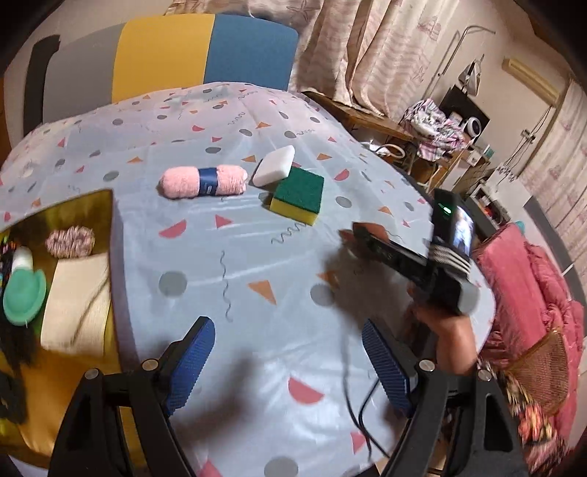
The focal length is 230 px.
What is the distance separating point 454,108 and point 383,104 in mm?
1206

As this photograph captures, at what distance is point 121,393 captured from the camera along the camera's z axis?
5.4cm

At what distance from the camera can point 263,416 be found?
0.524ft

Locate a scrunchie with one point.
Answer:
(70, 240)

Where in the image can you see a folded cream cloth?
(75, 301)

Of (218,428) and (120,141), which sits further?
(120,141)

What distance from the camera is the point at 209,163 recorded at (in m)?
0.352

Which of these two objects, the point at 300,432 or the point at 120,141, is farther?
the point at 120,141

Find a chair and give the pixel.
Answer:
(165, 55)

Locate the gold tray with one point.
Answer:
(92, 206)

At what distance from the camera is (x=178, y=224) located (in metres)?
0.261

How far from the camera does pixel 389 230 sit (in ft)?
1.145

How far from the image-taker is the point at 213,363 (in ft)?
0.585

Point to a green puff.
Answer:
(24, 295)

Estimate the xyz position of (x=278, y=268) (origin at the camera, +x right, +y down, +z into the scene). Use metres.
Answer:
(-0.012, 0.014, 0.268)

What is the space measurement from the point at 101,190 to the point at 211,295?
18.4 centimetres

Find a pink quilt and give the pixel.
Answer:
(528, 279)

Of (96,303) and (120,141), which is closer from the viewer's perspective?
(96,303)

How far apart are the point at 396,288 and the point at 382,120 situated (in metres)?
1.076

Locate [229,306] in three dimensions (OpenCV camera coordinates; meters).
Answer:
(-0.059, 0.051, 0.219)

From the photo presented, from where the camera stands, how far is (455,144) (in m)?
1.189

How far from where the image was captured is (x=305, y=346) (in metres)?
0.214

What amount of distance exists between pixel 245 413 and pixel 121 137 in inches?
22.86
